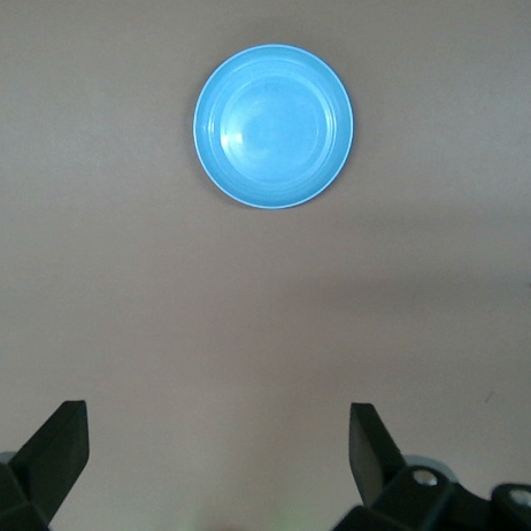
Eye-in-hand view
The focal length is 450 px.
How broad is the blue plate, in cm? Return JSON.
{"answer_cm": 20.1}
i need the depth for the blue plate
(in cm) Return JSON.
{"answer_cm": 57.6}
